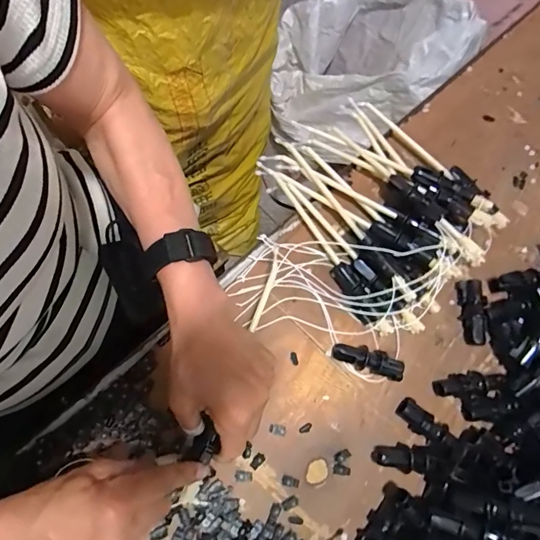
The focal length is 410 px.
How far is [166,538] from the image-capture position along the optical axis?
0.344m

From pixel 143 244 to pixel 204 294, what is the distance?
0.063 meters

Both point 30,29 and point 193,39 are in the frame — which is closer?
point 30,29

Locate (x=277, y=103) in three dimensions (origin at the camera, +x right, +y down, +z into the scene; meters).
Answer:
(0.014, -0.367, 0.916)

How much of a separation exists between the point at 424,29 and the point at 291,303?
67.5 centimetres

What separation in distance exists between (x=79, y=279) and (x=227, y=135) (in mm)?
461

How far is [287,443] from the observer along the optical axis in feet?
1.272

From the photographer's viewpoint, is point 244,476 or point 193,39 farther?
point 193,39

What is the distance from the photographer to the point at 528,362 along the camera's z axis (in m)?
0.404

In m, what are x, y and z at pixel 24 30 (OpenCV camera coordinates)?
(-0.128, -0.125, 0.205)

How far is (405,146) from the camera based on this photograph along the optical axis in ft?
1.585

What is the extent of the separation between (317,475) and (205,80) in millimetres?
497

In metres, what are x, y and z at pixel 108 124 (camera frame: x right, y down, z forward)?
(-0.122, -0.109, 0.299)

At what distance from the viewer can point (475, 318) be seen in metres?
0.427

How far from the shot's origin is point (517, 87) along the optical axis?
1.770 ft

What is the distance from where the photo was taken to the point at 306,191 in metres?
0.441

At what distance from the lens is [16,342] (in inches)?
11.42

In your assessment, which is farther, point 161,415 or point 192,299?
point 161,415

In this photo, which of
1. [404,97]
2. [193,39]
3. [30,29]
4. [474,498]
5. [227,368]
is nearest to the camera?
[30,29]

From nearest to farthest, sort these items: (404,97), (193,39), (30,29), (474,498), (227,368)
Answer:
(30,29) < (227,368) < (474,498) < (193,39) < (404,97)

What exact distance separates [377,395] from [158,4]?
457 millimetres

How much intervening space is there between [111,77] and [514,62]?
0.501 m

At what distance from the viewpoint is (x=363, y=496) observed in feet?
1.255
